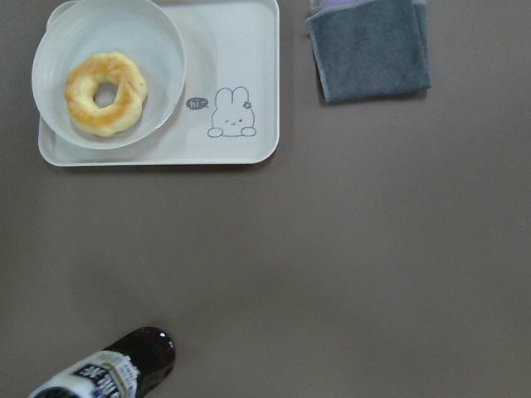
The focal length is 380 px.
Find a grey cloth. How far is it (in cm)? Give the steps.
Location: (369, 43)
Edges: (315, 54), (427, 41)
Size in the image = sqrt((427 - 315)**2 + (54 - 41)**2) = 113 px
Actual size ~ 13.0 cm
Distance from the camera = focal length * actual size / size in the image = 380 * 13.0 / 113 = 43.7 cm
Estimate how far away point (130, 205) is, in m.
0.475
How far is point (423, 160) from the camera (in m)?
0.439
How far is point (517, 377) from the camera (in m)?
0.403
